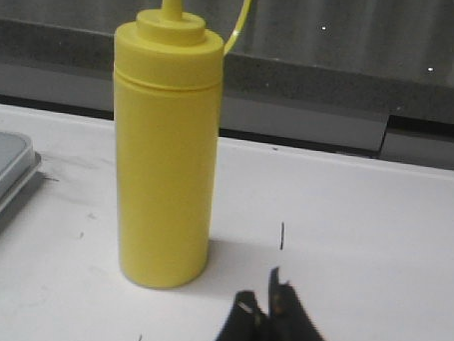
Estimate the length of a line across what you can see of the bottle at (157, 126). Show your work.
Real size ≈ 5.8 cm
Edge pixels: (116, 126), (218, 126)
Size in the image = 218 - 116 = 102 px
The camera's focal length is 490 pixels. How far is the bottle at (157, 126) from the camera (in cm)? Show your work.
Depth = focal length * real size / size in the image = 490 * 5.8 / 102 = 27.9 cm
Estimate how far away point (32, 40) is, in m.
0.508
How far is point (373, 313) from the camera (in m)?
0.343
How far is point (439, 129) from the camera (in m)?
0.540
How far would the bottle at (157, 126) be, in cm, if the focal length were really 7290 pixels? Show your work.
Depth = focal length * real size / size in the image = 7290 * 5.8 / 102 = 414.5 cm
